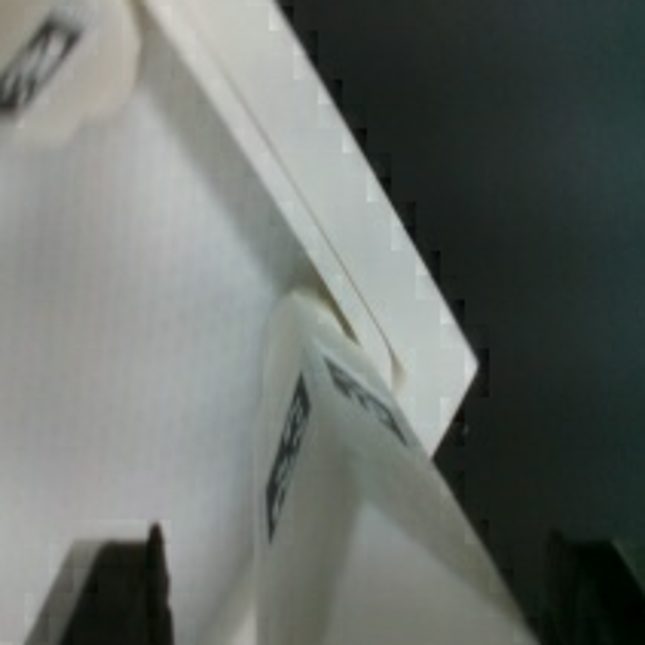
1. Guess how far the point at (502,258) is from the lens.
Depth: 211 mm.
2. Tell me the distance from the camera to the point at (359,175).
Close to 171 mm.
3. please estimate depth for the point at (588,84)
About 209 mm from the camera.
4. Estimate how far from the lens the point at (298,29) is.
I'd estimate 188 mm.
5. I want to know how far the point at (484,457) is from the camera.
Looks like 221 mm.
